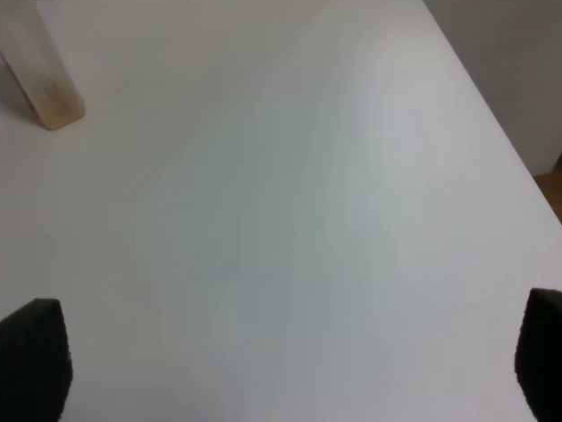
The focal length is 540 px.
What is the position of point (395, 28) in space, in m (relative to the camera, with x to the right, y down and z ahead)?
(0.118, -0.188, 0.564)

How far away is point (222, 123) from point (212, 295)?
172 mm

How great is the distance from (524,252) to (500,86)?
0.76 m

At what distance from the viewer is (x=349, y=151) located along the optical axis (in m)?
0.45

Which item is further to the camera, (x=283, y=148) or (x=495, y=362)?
(x=283, y=148)

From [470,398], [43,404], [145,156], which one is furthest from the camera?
[145,156]

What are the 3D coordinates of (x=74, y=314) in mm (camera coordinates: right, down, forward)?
(-133, 67, 354)

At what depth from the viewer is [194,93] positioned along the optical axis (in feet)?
1.64

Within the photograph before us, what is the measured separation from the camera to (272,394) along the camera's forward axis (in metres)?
0.32

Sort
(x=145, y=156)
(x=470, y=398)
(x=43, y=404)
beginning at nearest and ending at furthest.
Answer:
(x=43, y=404)
(x=470, y=398)
(x=145, y=156)

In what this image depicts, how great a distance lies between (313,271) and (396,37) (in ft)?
0.97

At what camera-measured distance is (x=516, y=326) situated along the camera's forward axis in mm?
343

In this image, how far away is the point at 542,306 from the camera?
11.2cm

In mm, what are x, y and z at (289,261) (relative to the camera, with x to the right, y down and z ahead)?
(6, 35, 378)

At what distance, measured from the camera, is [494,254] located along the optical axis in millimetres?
380

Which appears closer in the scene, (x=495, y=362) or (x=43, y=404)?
(x=43, y=404)

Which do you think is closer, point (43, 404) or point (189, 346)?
point (43, 404)

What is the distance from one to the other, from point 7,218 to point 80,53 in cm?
20.9

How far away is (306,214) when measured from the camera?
0.41 meters

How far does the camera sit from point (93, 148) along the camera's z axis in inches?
17.85

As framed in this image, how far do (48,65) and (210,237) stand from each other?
0.20 meters

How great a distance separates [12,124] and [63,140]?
0.05 metres

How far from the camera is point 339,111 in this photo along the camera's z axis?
48.2 cm
